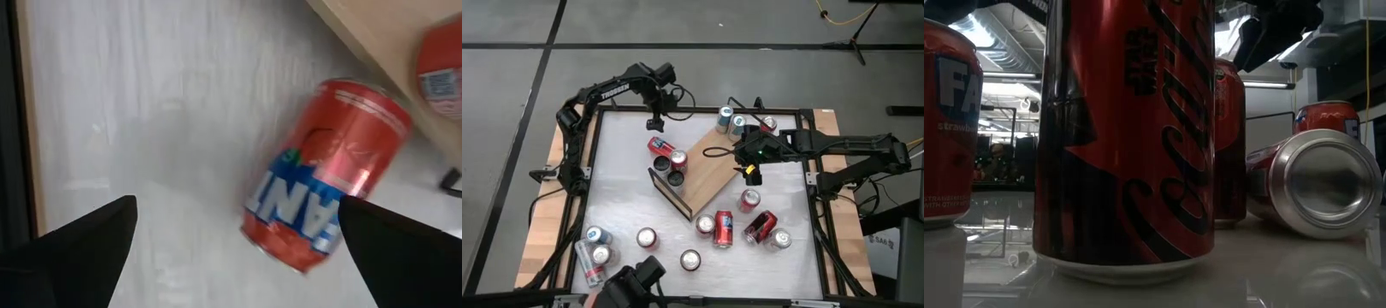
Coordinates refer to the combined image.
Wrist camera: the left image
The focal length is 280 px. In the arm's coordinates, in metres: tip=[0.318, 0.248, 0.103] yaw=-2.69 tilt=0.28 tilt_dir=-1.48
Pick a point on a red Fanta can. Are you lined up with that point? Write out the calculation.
Red Fanta can: at (324, 176)
Going straight down, the gripper lands at: (208, 169)
Gap right in the image ≈ 0.063 m
Gap up in the image ≈ 0.003 m
Image right, in the arm's axes = (cos(yaw), sin(yaw)) = (cos(-2.69), sin(-2.69)) = (-0.900, -0.436)
Image up, in the arm's axes = (-sin(yaw), cos(yaw)) = (0.436, -0.900)
Move = gap right × image right + gap up × image up = 0.063 × (-0.900, -0.436) + 0.003 × (0.436, -0.900) = (-0.055, -0.030) m
New position = tip + move = (0.318, 0.248) + (-0.055, -0.030) = (0.263, 0.218) m
Length of the move = √((-0.055)² + (-0.030)²) = 0.063 m
Lined up (within 0.02 m)? 0.063 ≥ 0.02, so no
